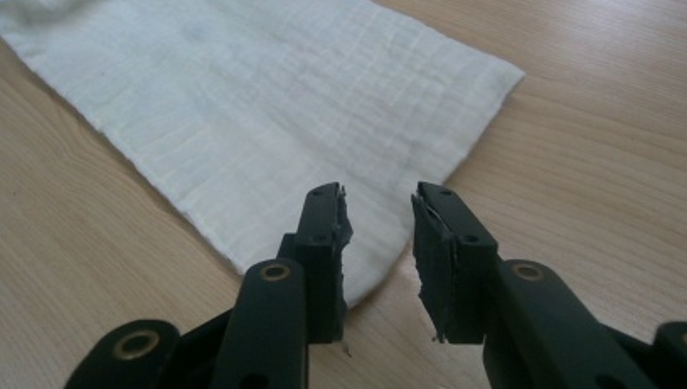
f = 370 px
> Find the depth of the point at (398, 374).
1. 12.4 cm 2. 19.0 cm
1
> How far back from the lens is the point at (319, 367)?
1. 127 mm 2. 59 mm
1
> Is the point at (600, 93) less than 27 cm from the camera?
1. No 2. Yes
2
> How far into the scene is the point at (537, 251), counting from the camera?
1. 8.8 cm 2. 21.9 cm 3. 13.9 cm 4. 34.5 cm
3
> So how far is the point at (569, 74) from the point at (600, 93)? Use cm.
1.7 cm
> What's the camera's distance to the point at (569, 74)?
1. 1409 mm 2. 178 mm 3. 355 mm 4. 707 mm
2
